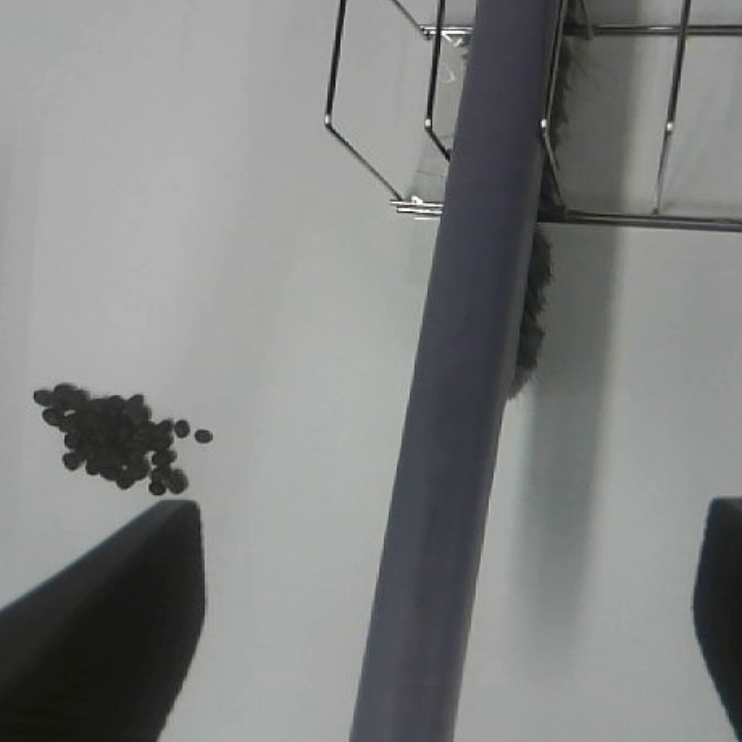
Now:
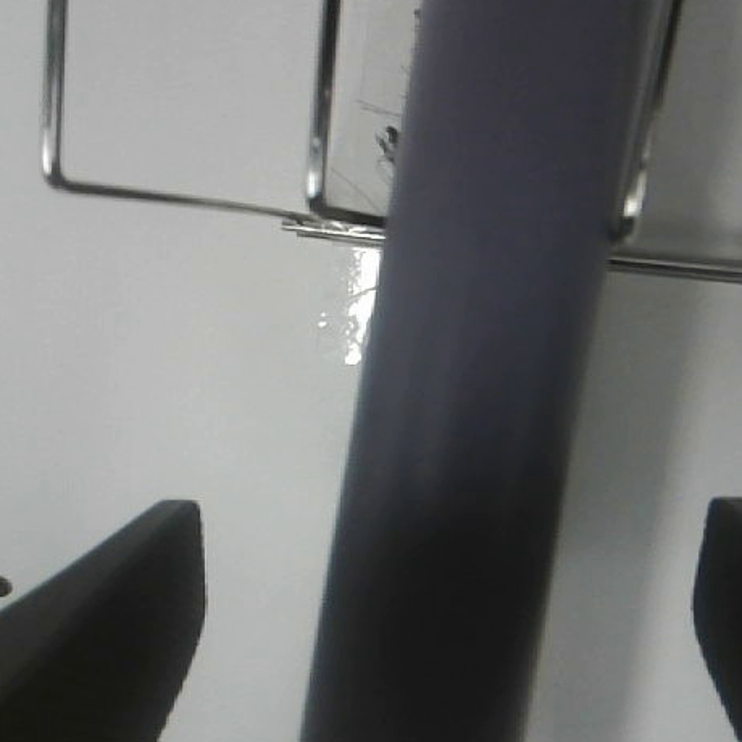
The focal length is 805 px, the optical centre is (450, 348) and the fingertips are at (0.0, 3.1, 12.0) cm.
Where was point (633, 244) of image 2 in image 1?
[577, 208]
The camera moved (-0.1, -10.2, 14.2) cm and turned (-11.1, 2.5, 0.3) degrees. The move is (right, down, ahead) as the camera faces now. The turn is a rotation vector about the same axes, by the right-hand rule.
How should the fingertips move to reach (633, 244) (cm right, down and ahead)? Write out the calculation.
In image 1: (577, 208)
Lens distortion: small
Without the rotation = (577, 208) rotated by (11.1, -2.5, -0.3) degrees = (546, 40)
Parallax in y = 40 − 244 = -204 px
Pixels from centre = 40 − 348 = -308 px
Depth = (focal length × move down − pixels from centre × move ahead) / parallax = (805 × (-10.2) − (-308) × 14.2) / (-204) = (-8211 − (-4373.6)) / (-204) = -3837.4 / (-204) = 18.8 cm
Right of the camera = (x − centre x) × depth / focal length = (633 − 450) × 18.8 / 805 = 4.3 cm
Down from the camera = (y − centre y) × depth / focal length = (244 − 348) × 18.8 / 805 = -2.4 cm
Offset = (right, down, depth) − fingertips = (4.3, -2.4, 18.8) − (0.0, 3.1, 12.0) = (4.3, -5.5, 6.8) cm
Between the fingers? no
